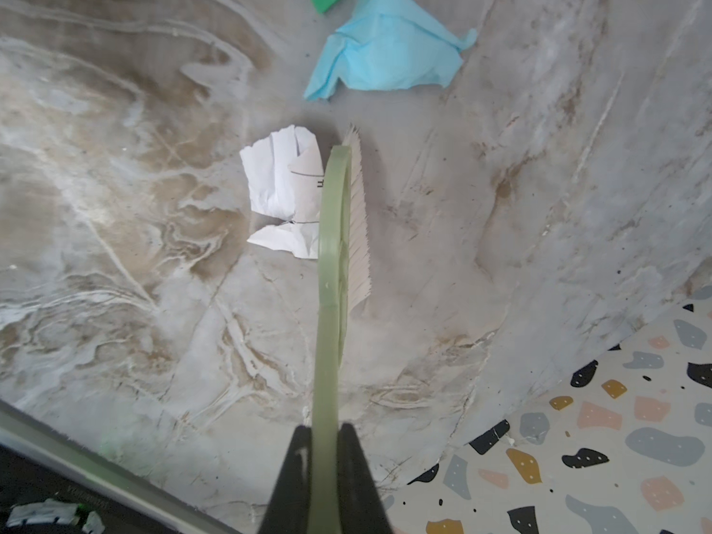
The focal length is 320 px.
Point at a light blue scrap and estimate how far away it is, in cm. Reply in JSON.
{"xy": [393, 48], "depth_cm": 14.1}
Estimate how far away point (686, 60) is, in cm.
22.1
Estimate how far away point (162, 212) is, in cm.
16.5
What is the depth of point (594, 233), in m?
0.272
